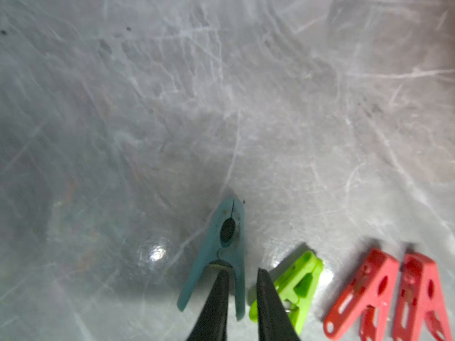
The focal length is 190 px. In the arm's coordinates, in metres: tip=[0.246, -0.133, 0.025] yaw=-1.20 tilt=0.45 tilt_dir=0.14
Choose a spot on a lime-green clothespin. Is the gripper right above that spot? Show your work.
Lime-green clothespin: at (295, 283)
Spot straight below the gripper: (244, 269)
Offset right in the picture ≈ 0.027 m
Offset up in the picture ≈ -0.007 m
Picture right, in the arm's axes = (cos(yaw), sin(yaw)) = (cos(-1.20), sin(-1.20)) = (0.362, -0.932)
Picture up, in the arm's axes = (-sin(yaw), cos(yaw)) = (0.932, 0.362)
Move = offset right · picture right + offset up · picture up = 0.027 · (0.362, -0.932) + (-0.007) · (0.932, 0.362) = (0.003, -0.028) m
New position = tip + move = (0.246, -0.133) + (0.003, -0.028) = (0.249, -0.161) m
Distance to move = √(0.003² + (-0.028)²) = 0.028 m
Lined up (within 0.02 m)? 0.028 ≥ 0.02, so no
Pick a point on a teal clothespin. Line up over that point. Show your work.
Teal clothespin: at (221, 248)
Spot straight below the gripper: (244, 269)
Offset right in the picture ≈ -0.012 m
Offset up in the picture ≈ 0.011 m
Picture right, in the arm's axes = (cos(yaw), sin(yaw)) = (cos(-1.20), sin(-1.20)) = (0.362, -0.932)
Picture up, in the arm's axes = (-sin(yaw), cos(yaw)) = (0.932, 0.362)
Move = offset right · picture right + offset up · picture up = -0.012 · (0.362, -0.932) + 0.011 · (0.932, 0.362) = (0.006, 0.015) m
New position = tip + move = (0.246, -0.133) + (0.006, 0.015) = (0.252, -0.118) m
Distance to move = √(0.006² + 0.015²) = 0.016 m
Lined up already (within 0.02 m)? 0.016 < 0.02, so yes
